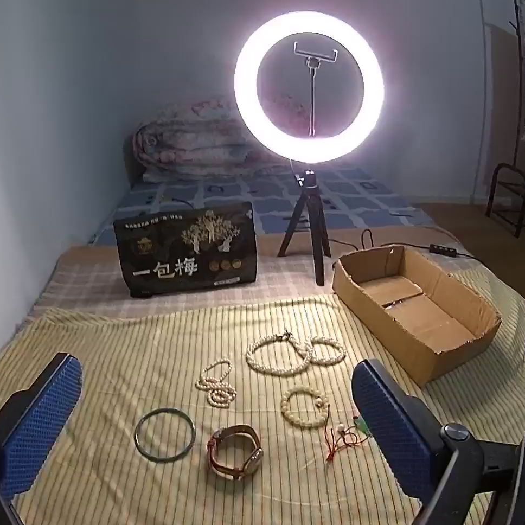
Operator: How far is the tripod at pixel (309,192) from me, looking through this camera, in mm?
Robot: 572 mm.
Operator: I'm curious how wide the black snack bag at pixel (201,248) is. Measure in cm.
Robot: 14.1 cm.
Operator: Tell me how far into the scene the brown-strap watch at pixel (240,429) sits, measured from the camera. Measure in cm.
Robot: 33.3 cm.
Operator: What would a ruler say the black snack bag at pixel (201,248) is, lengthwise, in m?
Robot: 0.235 m.
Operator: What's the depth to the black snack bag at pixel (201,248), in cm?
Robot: 57.3 cm.
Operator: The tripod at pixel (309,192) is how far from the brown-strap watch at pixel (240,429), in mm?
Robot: 416 mm.
